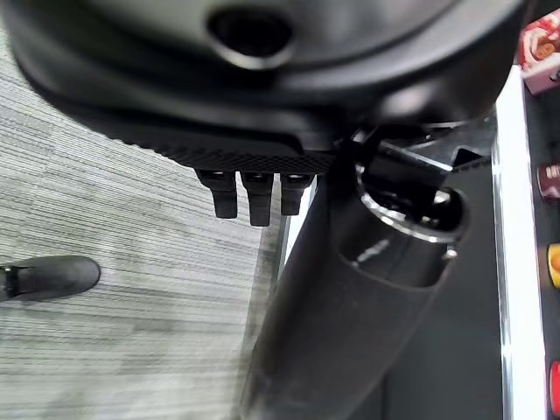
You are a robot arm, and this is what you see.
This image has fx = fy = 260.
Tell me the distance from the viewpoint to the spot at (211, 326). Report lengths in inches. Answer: Around 24.0 inches.
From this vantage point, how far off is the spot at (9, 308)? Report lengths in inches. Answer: Its depth is about 17.4 inches.
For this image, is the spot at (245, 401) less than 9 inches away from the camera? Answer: Yes.
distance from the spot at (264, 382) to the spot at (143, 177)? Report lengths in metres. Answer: Estimated: 0.569 metres.
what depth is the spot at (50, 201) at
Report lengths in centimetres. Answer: Its depth is about 48.5 centimetres.
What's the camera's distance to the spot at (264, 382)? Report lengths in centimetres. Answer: I'd estimate 11.0 centimetres.
